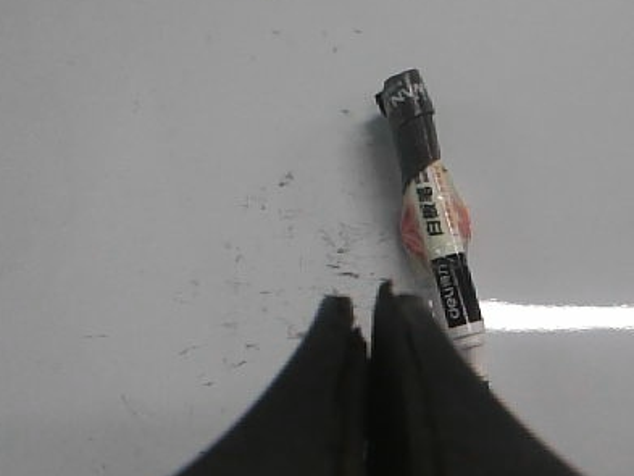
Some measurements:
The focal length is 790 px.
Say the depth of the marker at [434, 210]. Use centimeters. 31.7 centimeters
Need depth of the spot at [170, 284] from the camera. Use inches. 13.7 inches
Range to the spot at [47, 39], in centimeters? 36.7 centimeters
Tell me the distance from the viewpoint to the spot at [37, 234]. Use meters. 0.354 meters
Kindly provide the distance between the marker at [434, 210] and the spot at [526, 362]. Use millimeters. 76 millimeters
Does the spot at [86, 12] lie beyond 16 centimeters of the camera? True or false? True
